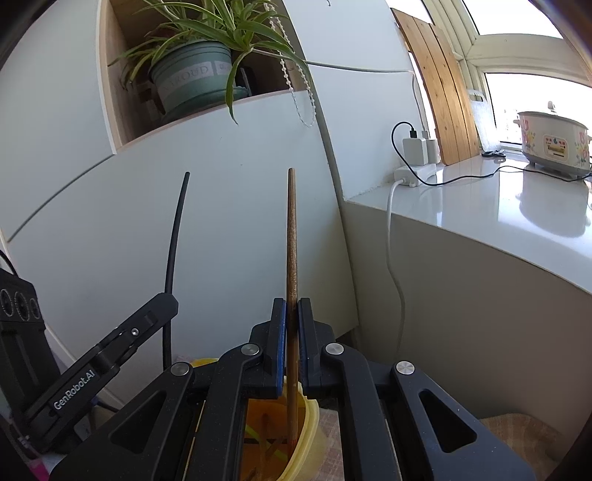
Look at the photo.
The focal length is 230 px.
Along the optical axis, the point at x=426, y=290 lies beyond the point at x=362, y=362 by 19.7 cm.
Looking at the point at x=107, y=320 and the point at x=467, y=278, the one further back is the point at x=107, y=320.
The real-world distance between the point at x=426, y=290 and the point at x=224, y=303 is approximately 31.5 cm.
Taking depth into account, the point at x=217, y=244 and the point at x=362, y=362 are 30.2 cm apart.
From where the picture was taken, the point at x=217, y=244 is about 33.3 cm away.
The depth of the point at x=224, y=349 is 39.7 cm.
A string stretched from the point at x=224, y=349 to the point at x=467, y=278 would measure 41.5 cm.
The point at x=224, y=303 sits 36.8 cm from the camera.
